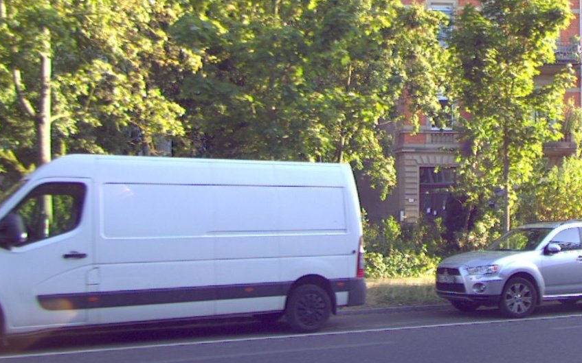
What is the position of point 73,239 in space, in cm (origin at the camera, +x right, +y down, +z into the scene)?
(-265, 70, 880)

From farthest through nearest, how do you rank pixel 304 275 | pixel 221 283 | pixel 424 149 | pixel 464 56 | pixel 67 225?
pixel 424 149 → pixel 464 56 → pixel 304 275 → pixel 221 283 → pixel 67 225

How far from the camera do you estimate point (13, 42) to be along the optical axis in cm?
1369

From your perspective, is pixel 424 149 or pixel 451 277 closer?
pixel 451 277

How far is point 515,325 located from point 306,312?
3.08m

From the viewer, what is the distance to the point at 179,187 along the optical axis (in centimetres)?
942

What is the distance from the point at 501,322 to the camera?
9.93 meters

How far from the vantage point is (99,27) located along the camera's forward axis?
16.2 meters

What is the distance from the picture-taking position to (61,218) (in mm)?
10467

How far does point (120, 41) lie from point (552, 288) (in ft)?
36.1

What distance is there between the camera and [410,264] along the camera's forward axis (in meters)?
17.8

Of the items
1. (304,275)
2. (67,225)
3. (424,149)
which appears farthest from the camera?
(424,149)

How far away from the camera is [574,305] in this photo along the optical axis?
40.3ft

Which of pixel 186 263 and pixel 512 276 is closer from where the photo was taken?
pixel 186 263

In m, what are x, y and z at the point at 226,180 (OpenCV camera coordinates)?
(-0.88, 0.00, 9.69)

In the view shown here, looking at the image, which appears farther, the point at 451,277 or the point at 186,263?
the point at 451,277

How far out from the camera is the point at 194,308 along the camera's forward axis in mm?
9376

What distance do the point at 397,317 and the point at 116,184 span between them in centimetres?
472

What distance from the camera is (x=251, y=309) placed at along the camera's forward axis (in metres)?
11.5

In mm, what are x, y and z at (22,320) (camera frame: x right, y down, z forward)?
(-3167, 1604, 8570)

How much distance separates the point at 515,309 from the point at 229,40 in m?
6.64

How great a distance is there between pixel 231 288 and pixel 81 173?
7.90 ft

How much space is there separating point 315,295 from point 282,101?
428 centimetres
